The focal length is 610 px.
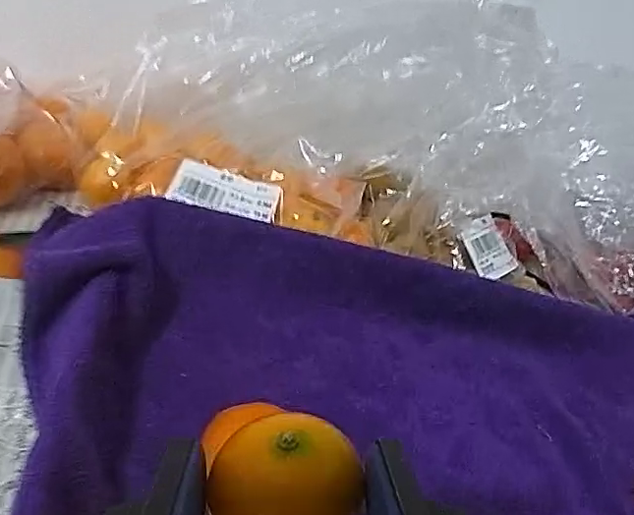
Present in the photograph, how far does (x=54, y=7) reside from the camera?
34.1 cm

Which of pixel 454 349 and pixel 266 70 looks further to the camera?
pixel 266 70

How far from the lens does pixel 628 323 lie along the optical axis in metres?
0.329

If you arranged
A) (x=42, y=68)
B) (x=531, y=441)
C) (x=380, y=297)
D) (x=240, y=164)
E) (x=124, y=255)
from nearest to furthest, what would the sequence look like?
1. (x=124, y=255)
2. (x=531, y=441)
3. (x=380, y=297)
4. (x=240, y=164)
5. (x=42, y=68)

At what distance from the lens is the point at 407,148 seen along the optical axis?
0.373 meters

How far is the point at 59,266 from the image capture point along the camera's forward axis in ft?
0.660

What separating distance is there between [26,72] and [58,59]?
0.079 feet

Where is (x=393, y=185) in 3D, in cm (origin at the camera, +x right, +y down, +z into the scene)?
(4.7, -4.4, 36.5)

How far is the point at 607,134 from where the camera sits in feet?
1.214

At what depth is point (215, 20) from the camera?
33.2 cm

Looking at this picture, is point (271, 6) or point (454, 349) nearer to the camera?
point (454, 349)

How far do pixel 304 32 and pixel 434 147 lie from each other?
0.354 ft

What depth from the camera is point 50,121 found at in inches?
12.49

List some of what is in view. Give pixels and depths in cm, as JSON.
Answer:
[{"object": "purple towel", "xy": [393, 347], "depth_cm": 29.0}]

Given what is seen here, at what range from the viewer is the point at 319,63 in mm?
357

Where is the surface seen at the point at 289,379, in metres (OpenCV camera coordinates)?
(-0.011, 0.051, 0.248)

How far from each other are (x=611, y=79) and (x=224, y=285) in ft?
0.863

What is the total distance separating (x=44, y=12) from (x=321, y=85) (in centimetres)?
18.7
